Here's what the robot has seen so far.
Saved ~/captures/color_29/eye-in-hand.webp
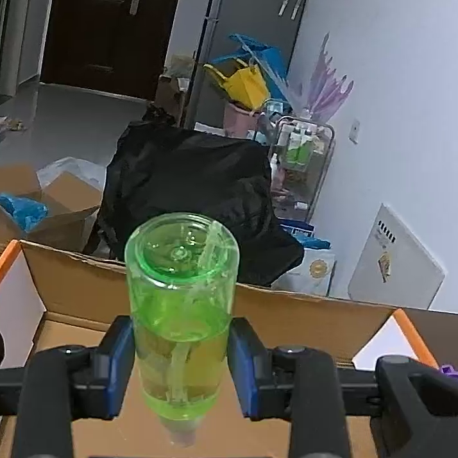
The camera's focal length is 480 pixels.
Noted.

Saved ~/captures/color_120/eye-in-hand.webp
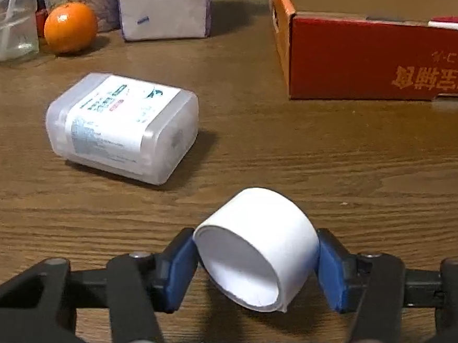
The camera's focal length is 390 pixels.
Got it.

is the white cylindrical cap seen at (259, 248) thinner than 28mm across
No
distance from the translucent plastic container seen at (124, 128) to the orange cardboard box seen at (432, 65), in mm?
243
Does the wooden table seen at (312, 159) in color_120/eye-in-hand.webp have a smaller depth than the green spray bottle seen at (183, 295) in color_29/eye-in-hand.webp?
No
